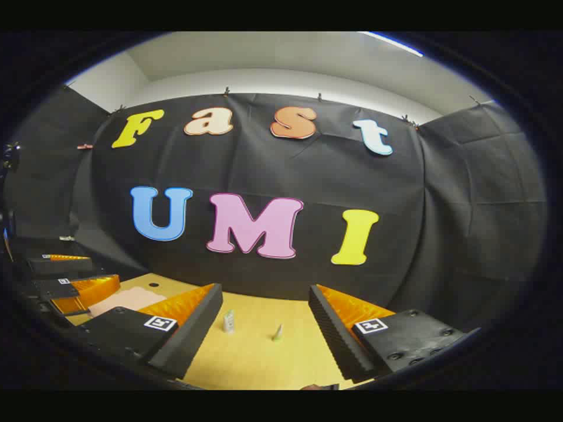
[request] Say the depth of point [295, 132].
A. 100 cm B. 69 cm
[reply] B. 69 cm
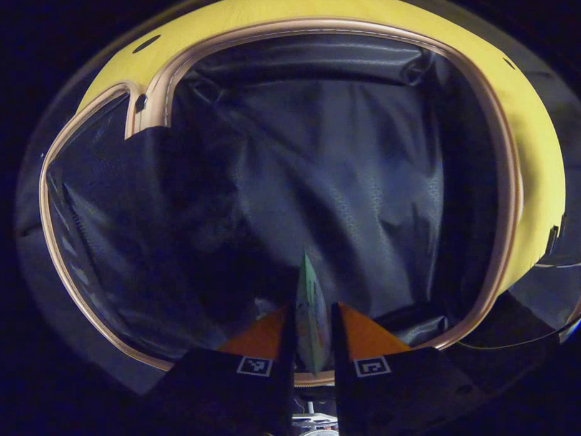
[request] Say the depth of point [279, 348].
A. 46 cm B. 26 cm C. 15 cm D. 8 cm
[reply] D. 8 cm
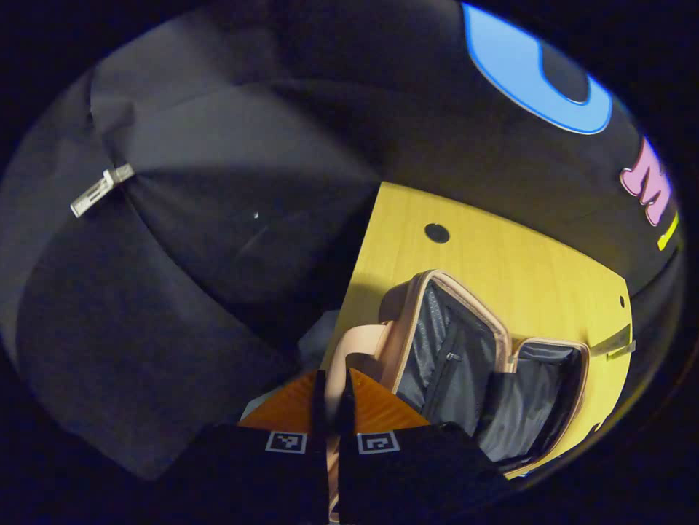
[request] Say the depth of point [376, 391].
A. 30 cm B. 18 cm C. 51 cm D. 10 cm
[reply] D. 10 cm
